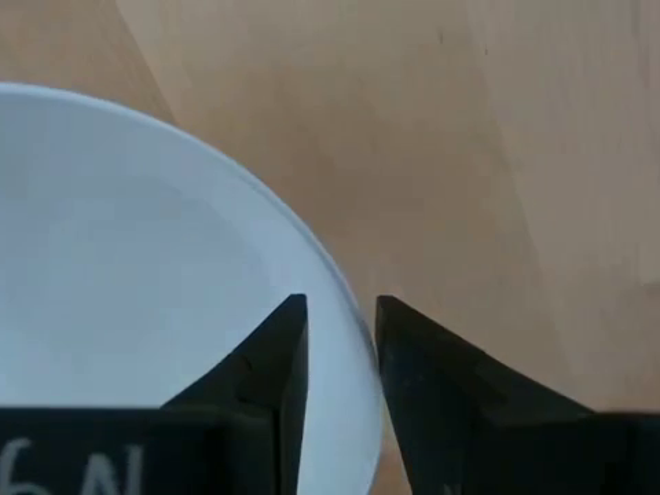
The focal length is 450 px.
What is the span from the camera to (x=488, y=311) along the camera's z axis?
0.182 meters

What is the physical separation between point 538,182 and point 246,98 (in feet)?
0.355

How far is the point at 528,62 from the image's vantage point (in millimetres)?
153

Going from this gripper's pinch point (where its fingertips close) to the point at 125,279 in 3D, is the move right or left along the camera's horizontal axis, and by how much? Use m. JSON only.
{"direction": "left", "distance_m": 0.066}

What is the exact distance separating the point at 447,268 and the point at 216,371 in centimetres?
12.4

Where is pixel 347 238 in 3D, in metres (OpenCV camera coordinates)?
(0.006, -0.003, 0.165)

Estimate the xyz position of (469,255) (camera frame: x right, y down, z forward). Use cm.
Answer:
(5.2, 0.3, 17.3)

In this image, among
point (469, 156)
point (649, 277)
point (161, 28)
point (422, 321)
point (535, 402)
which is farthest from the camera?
point (649, 277)

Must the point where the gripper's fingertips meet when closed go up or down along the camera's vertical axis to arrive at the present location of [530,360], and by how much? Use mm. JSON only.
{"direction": "down", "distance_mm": 29}

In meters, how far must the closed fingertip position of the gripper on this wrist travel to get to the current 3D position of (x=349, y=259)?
0.060

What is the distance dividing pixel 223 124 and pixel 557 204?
125 mm

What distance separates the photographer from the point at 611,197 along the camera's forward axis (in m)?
0.173

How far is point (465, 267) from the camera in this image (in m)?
0.175

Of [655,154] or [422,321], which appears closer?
[422,321]

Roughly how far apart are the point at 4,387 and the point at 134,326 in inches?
1.92

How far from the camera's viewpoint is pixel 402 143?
0.512 ft

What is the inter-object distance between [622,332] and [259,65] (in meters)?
0.179

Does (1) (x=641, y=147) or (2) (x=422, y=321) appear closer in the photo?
(2) (x=422, y=321)

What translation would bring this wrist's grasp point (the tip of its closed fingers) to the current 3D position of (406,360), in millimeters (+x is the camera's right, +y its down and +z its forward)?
(13, 3, -27)

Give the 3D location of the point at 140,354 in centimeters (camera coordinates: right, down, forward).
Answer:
(-6.5, 3.6, 14.6)

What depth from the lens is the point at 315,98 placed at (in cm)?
14.7

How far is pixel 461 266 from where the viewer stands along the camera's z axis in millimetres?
174

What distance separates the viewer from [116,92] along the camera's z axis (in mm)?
137

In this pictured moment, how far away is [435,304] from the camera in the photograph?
17.8 cm

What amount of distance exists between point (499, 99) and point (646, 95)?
0.053m

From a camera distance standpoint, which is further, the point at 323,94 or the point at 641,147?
the point at 641,147

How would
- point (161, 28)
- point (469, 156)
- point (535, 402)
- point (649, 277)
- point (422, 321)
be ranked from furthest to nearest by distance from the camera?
point (649, 277) → point (469, 156) → point (161, 28) → point (422, 321) → point (535, 402)
